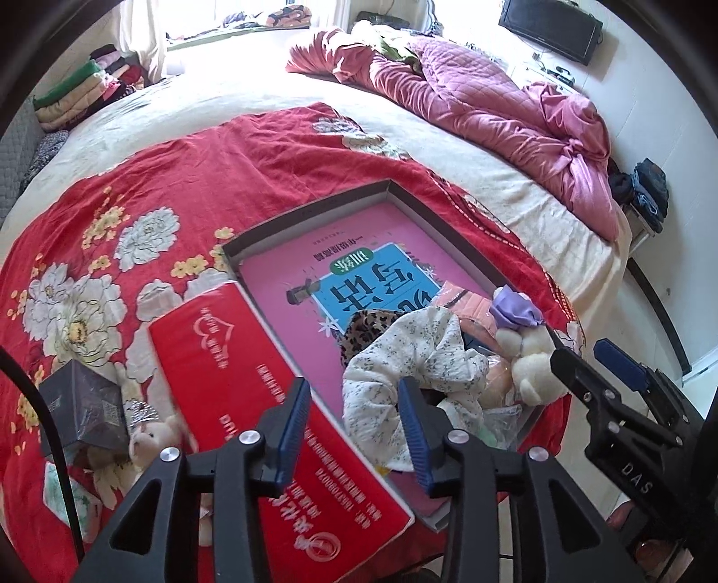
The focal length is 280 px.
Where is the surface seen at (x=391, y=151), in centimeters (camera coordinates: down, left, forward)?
(-28.7, -6.1, 42.5)

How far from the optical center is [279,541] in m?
0.092

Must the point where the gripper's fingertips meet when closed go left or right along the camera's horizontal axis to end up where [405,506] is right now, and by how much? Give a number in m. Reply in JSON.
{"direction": "right", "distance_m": 0.026}

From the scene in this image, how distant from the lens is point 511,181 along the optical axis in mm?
452

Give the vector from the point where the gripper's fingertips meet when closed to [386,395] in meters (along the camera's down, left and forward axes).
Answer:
(0.014, -0.018, 0.028)

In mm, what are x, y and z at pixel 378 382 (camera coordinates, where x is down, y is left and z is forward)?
(41, -13, 159)

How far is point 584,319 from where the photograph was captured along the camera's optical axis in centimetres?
30.0

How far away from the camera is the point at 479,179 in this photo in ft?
1.387

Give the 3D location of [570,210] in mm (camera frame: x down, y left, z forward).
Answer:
(-240, -496, 464)

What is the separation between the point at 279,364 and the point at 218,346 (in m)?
0.035

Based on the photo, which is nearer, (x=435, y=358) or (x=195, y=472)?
(x=195, y=472)

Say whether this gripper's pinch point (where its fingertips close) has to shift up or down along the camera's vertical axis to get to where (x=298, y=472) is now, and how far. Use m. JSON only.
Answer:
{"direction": "down", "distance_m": 0.040}

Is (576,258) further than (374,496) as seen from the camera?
Yes

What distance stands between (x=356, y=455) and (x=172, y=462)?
0.091m

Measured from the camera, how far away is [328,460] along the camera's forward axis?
119 millimetres

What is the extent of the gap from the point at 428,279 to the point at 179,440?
0.904ft

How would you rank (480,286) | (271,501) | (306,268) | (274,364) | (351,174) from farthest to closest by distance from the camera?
(351,174) → (480,286) → (306,268) → (274,364) → (271,501)

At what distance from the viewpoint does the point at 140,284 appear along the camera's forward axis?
23.1 cm

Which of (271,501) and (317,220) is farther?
(317,220)

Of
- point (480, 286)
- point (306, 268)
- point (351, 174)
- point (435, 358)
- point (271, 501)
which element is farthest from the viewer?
point (351, 174)

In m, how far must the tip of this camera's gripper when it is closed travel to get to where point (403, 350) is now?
0.053

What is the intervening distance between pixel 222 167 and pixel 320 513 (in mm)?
448

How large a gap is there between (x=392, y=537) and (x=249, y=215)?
0.336m

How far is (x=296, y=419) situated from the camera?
0.300 feet

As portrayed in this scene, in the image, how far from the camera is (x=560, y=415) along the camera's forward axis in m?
0.230

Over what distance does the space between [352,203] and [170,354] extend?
10.10 inches

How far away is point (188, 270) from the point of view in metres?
0.249
